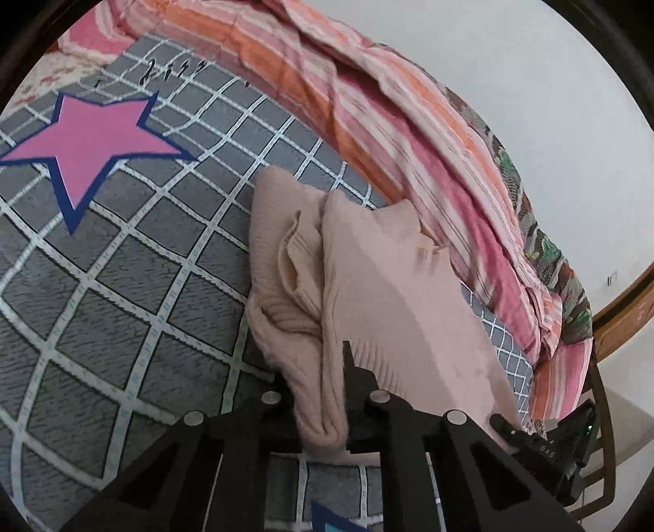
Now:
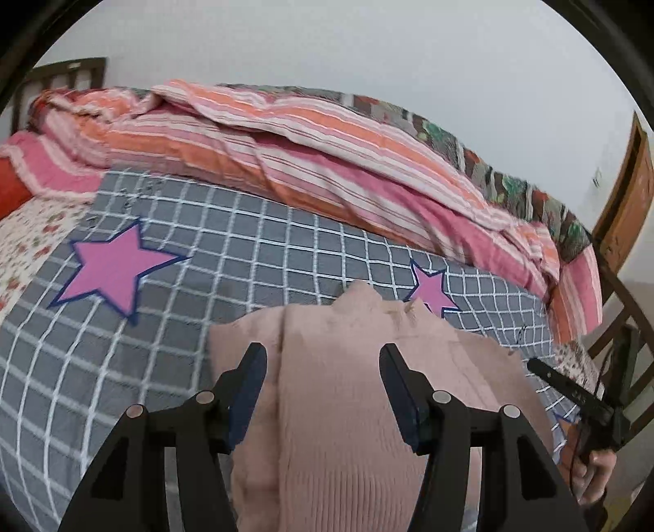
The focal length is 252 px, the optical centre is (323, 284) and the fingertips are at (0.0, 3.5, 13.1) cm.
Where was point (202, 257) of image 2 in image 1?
[216, 169]
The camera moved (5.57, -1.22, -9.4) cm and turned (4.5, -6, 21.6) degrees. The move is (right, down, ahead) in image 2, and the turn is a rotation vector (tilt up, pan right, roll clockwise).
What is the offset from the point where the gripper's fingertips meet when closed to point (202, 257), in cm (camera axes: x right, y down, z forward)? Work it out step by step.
Match in image 1: (216, 169)
Lens distortion: too large to triangulate
Depth by eye ≈ 29.3 cm
Right of the camera ≈ -15.3 cm
Down from the camera ≈ -3.4 cm
Offset = (right, down, depth) − fingertips = (-15.3, -3.4, 29.3) − (0.0, 3.5, 13.1) = (-15.3, -6.9, 16.2) cm
Between the fingers? no
